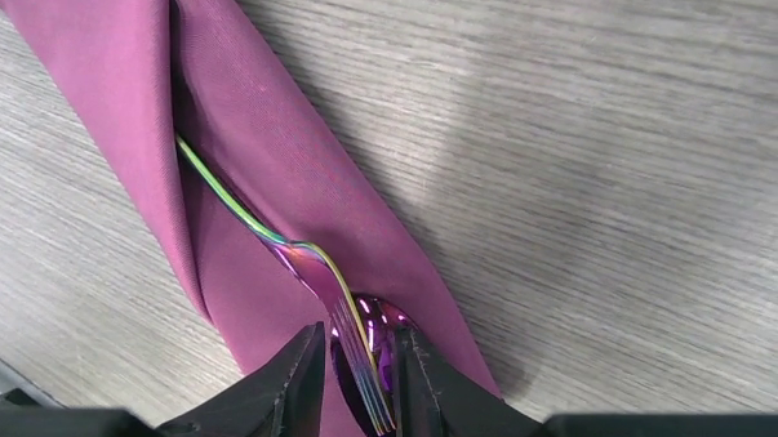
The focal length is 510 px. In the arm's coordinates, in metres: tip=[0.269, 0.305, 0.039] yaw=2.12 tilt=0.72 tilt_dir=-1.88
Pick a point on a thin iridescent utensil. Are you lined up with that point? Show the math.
Thin iridescent utensil: at (307, 261)
Where the gripper would land if it went straight down: (369, 333)
Gap right in the image ≈ -0.022 m
Gap up in the image ≈ 0.019 m
Image right, in the arm's axes = (cos(yaw), sin(yaw)) = (cos(2.12), sin(2.12)) = (-0.522, 0.853)
Image up, in the arm's axes = (-sin(yaw), cos(yaw)) = (-0.853, -0.522)
Move = gap right * image right + gap up * image up = -0.022 * (-0.522, 0.853) + 0.019 * (-0.853, -0.522) = (-0.005, -0.029) m
New position = tip + move = (0.269, 0.305) + (-0.005, -0.029) = (0.264, 0.276) m
Distance to move = sqrt((-0.005)^2 + (-0.029)^2) = 0.029 m
Lined up (within 0.02 m)? 0.029 >= 0.02, so no
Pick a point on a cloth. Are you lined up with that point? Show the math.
Cloth: at (155, 54)
Where the gripper would land if it went straight down: (369, 333)
Gap right in the image ≈ -0.064 m
Gap up in the image ≈ 0.080 m
Image right, in the arm's axes = (cos(yaw), sin(yaw)) = (cos(2.12), sin(2.12)) = (-0.522, 0.853)
Image up, in the arm's axes = (-sin(yaw), cos(yaw)) = (-0.853, -0.522)
Move = gap right * image right + gap up * image up = -0.064 * (-0.522, 0.853) + 0.080 * (-0.853, -0.522) = (-0.035, -0.096) m
New position = tip + move = (0.269, 0.305) + (-0.035, -0.096) = (0.234, 0.209) m
Distance to move = sqrt((-0.035)^2 + (-0.096)^2) = 0.102 m
Lined up (within 0.02 m)? 0.102 >= 0.02, so no
